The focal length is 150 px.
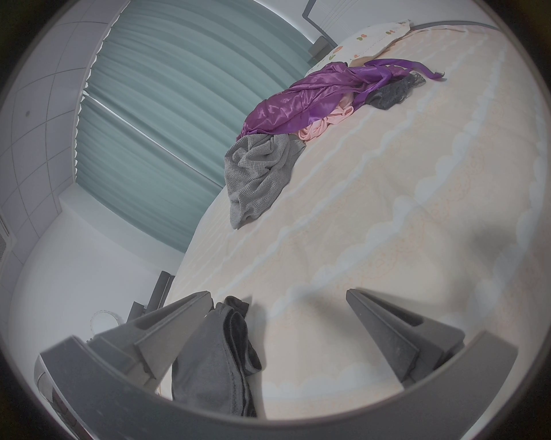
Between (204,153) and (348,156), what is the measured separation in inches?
61.94

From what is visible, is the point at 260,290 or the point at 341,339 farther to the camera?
the point at 260,290

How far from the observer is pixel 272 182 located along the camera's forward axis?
25.7cm

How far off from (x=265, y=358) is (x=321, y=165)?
248 mm

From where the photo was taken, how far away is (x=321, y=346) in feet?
0.274

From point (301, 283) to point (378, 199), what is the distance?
0.100 meters

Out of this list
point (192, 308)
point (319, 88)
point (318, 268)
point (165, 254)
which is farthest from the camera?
point (165, 254)

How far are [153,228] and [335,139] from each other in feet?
9.003

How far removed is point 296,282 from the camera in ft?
0.443

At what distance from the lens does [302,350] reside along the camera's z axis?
0.300 ft

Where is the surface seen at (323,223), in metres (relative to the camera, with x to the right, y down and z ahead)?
(0.050, 0.003, 0.148)

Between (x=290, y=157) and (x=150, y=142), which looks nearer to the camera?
(x=290, y=157)

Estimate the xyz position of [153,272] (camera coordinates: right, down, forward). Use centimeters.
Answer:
(-207.4, 89.2, 202.2)

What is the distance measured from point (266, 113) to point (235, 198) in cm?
20.7

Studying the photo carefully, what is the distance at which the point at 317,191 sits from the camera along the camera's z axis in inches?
7.25

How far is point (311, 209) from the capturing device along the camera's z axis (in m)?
0.175

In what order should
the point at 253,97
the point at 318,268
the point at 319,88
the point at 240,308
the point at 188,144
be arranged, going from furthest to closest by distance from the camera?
the point at 188,144 → the point at 253,97 → the point at 319,88 → the point at 240,308 → the point at 318,268

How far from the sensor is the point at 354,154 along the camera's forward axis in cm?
16.2

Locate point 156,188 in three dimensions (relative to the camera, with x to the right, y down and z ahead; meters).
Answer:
(-1.511, -0.399, 1.570)

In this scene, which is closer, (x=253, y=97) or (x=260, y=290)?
(x=260, y=290)

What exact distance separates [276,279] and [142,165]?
210.7 centimetres

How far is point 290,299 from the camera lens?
0.129m

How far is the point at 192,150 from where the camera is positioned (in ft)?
4.372
